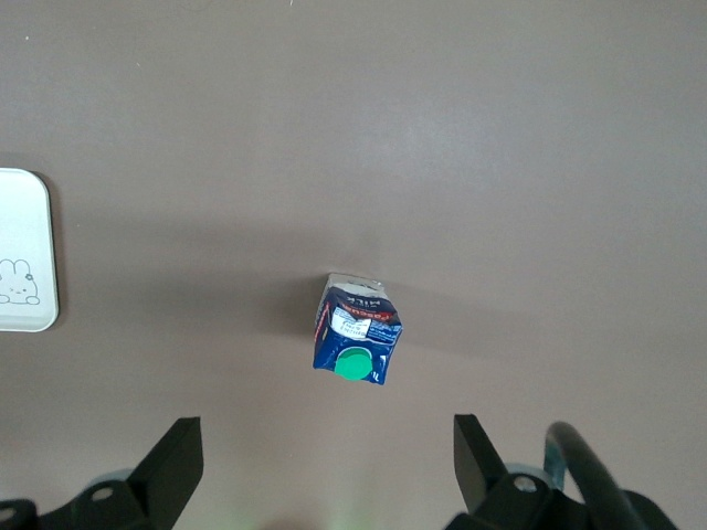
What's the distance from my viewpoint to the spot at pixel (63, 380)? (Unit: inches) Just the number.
24.0
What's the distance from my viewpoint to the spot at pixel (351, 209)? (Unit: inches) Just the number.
22.2
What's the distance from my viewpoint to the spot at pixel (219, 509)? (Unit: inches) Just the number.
25.9
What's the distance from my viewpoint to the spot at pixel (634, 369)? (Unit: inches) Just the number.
24.1
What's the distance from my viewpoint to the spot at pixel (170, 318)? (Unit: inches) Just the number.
23.3
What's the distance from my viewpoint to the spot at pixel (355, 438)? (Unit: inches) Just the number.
24.9
